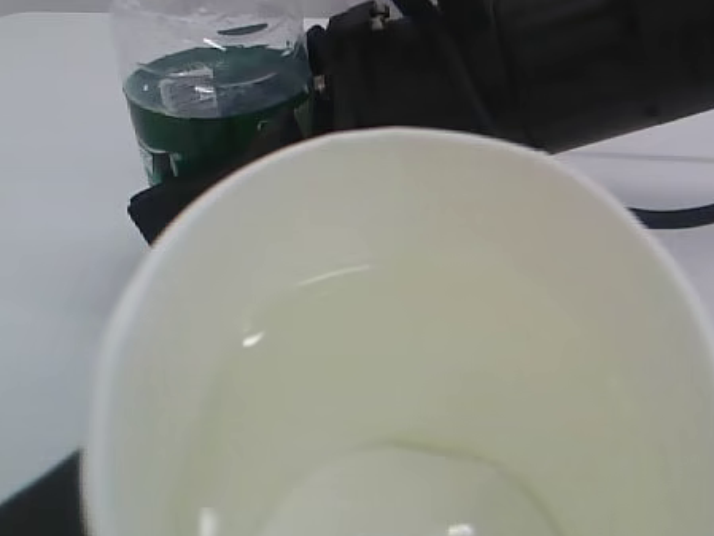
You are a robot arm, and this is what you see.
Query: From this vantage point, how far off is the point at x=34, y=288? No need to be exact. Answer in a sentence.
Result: Looking through the camera, the point at x=34, y=288 is about 0.31 m away.
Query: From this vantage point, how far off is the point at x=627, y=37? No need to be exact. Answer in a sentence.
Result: Looking through the camera, the point at x=627, y=37 is about 0.22 m away.
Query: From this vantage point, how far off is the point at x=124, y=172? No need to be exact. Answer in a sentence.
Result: Looking through the camera, the point at x=124, y=172 is about 0.38 m away.
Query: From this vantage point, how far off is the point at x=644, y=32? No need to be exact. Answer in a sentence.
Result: Looking through the camera, the point at x=644, y=32 is about 0.22 m away.
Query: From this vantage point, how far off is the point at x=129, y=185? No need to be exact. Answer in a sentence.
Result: Looking through the camera, the point at x=129, y=185 is about 0.37 m away.
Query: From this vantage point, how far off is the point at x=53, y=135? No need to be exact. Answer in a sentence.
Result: Looking through the camera, the point at x=53, y=135 is about 0.42 m away.
